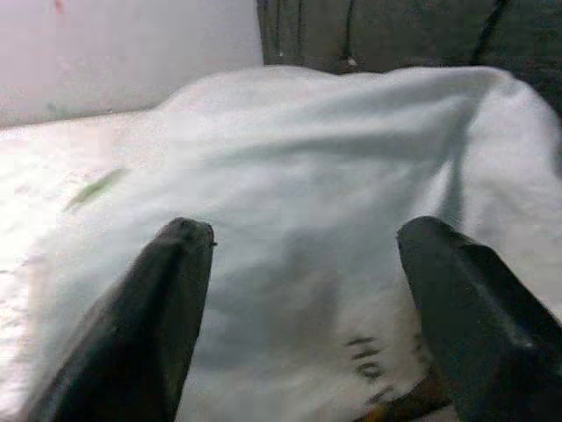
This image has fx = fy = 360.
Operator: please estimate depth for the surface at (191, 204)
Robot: 7.7 inches
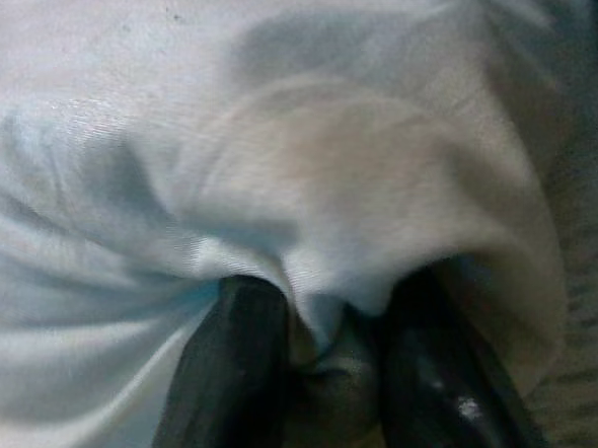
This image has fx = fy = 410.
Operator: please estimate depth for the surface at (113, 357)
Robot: 3.8 inches
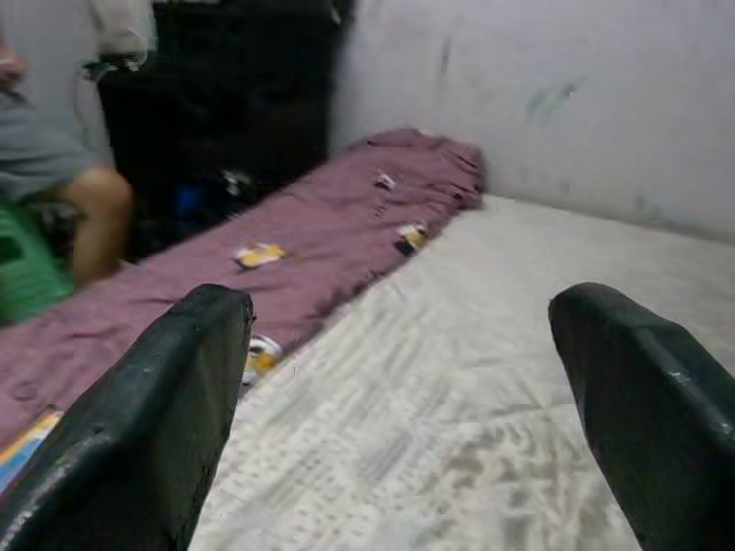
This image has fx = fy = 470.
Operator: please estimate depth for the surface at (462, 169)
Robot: 48.3 inches
